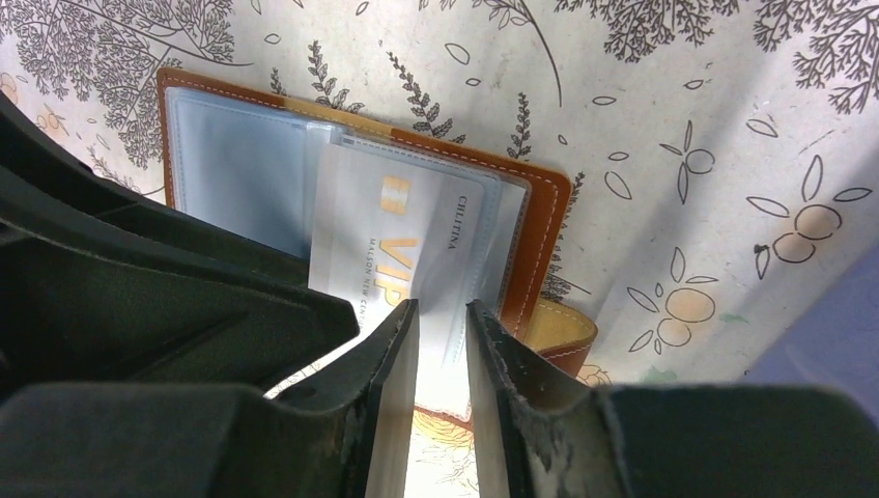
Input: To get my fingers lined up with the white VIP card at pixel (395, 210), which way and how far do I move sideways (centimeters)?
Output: It's 1.4 cm left.
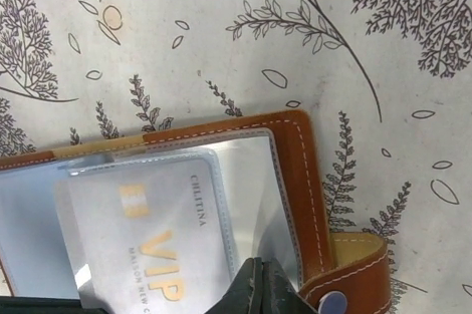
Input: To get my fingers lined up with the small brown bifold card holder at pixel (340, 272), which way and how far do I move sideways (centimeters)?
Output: It's 2.4 cm right.
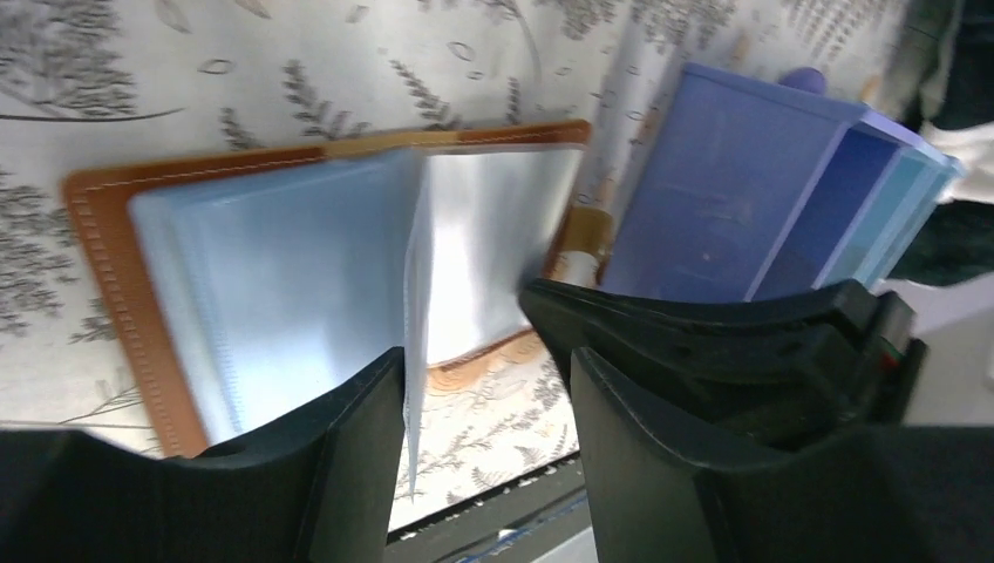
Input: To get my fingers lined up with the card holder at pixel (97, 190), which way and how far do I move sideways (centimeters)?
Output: It's 9.0 cm left.
